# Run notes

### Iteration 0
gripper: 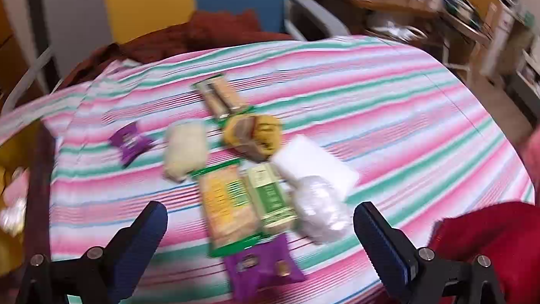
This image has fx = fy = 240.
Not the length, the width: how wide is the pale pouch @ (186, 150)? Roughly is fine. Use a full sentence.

Side to side, the width of the pale pouch @ (186, 150) is about 6 centimetres.


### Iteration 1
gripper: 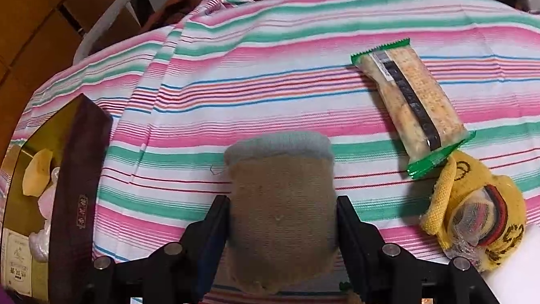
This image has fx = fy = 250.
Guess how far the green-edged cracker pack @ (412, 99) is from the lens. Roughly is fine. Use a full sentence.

In this image, the depth of the green-edged cracker pack @ (412, 99) is roughly 17 centimetres.

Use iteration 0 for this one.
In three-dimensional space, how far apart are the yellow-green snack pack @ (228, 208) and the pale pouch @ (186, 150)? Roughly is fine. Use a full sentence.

From the yellow-green snack pack @ (228, 208) to the pale pouch @ (186, 150) it is 9 centimetres.

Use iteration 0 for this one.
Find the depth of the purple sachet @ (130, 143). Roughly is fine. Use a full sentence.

The purple sachet @ (130, 143) has a depth from the camera of 30 centimetres.

